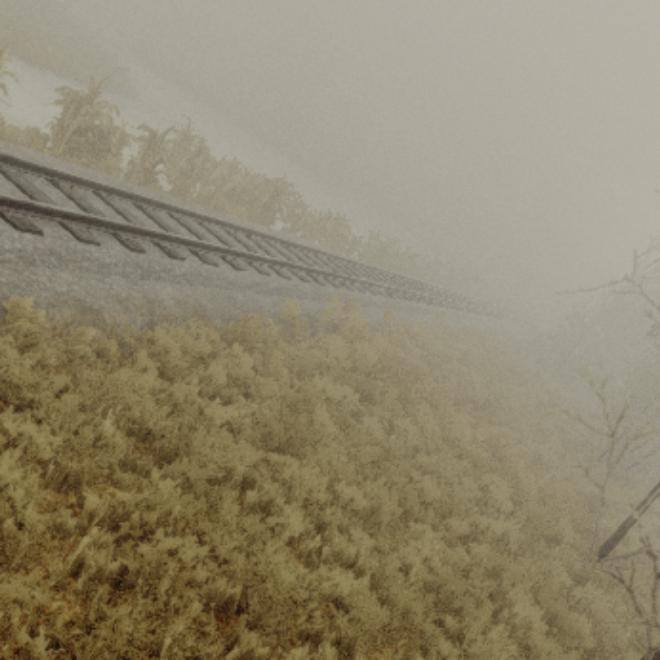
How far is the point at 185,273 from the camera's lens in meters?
10.8

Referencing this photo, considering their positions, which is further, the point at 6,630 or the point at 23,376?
the point at 23,376

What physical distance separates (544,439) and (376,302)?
6.84 m

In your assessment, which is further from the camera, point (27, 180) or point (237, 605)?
point (27, 180)

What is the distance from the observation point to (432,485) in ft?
29.5

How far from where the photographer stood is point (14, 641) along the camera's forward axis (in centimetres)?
400

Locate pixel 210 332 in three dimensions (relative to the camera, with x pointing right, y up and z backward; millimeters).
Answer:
(-1765, -95, -9357)

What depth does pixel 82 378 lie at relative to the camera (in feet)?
22.9

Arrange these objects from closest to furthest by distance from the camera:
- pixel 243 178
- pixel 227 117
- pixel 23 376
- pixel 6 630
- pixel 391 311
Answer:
pixel 6 630
pixel 23 376
pixel 391 311
pixel 243 178
pixel 227 117

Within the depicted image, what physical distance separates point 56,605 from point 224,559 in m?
1.56

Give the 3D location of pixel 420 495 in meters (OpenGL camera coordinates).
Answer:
(1.39, -2.54, -8.99)

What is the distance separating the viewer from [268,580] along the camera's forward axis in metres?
5.03

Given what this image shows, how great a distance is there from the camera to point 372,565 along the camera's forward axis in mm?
6601

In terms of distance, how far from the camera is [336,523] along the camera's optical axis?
22.3ft

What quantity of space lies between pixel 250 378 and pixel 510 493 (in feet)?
17.6

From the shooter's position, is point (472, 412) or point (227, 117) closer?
point (472, 412)

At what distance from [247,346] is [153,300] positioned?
1646 millimetres

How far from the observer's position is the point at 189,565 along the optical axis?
4817 millimetres

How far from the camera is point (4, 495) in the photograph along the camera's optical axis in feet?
15.0

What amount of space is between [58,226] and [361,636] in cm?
698

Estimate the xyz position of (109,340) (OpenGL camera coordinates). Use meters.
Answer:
(-2.64, -0.17, -7.59)

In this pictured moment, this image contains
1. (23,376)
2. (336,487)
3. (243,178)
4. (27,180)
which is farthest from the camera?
(243,178)
